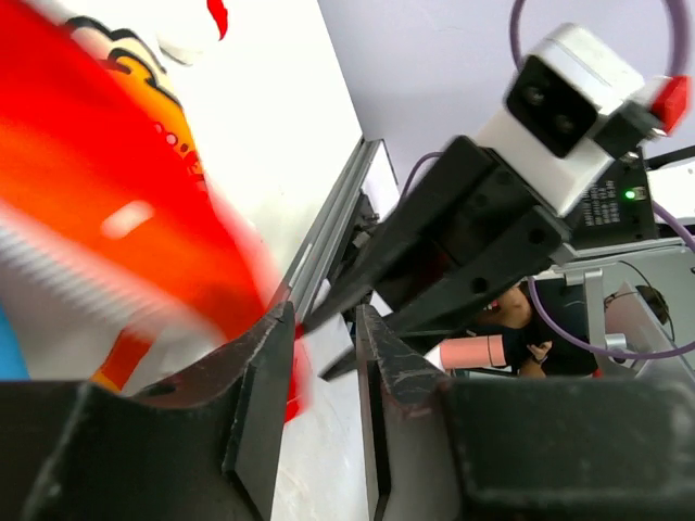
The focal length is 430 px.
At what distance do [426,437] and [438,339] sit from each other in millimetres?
202

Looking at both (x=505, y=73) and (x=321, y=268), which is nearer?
(x=321, y=268)

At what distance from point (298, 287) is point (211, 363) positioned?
0.31 m

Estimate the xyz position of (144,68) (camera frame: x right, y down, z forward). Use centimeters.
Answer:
(-8.6, -8.6, 18.7)

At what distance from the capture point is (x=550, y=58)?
0.17 metres

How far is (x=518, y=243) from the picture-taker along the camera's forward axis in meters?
0.19

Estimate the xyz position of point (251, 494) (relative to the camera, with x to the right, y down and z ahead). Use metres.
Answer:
(-0.017, 0.044, 0.080)

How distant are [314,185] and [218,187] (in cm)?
17.6

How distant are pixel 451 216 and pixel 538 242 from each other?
1.72 inches

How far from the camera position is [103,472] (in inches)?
1.52

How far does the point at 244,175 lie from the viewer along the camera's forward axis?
1.136 ft

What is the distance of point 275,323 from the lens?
11.9cm

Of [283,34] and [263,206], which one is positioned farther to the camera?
[283,34]

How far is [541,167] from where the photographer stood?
7.83 inches

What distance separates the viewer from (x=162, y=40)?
26.0 centimetres

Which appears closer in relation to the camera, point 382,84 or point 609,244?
point 609,244

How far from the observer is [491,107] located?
2.217ft
